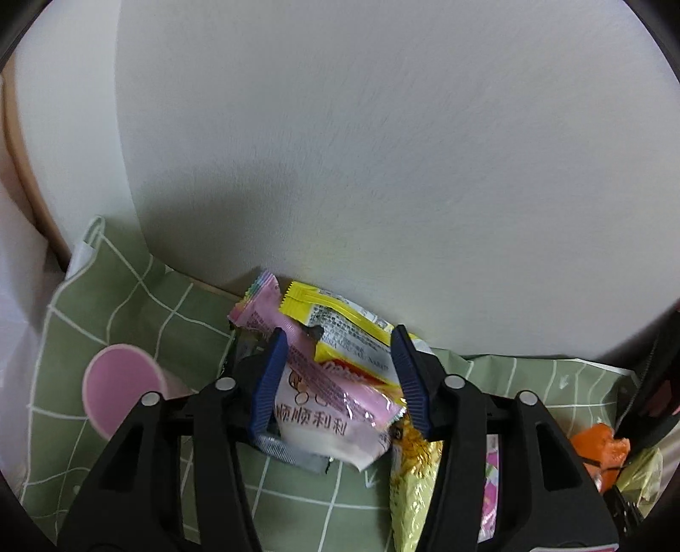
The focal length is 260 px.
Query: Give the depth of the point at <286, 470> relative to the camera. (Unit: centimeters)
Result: 12.3cm
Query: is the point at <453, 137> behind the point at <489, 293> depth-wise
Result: no
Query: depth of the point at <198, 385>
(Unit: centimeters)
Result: 13.4cm
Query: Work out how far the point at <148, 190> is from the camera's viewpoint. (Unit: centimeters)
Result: 11.5cm
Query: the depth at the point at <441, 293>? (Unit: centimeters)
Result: 13.8cm
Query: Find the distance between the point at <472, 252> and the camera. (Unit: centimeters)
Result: 11.2cm
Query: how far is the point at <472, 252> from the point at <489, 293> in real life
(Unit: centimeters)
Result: 3.7cm
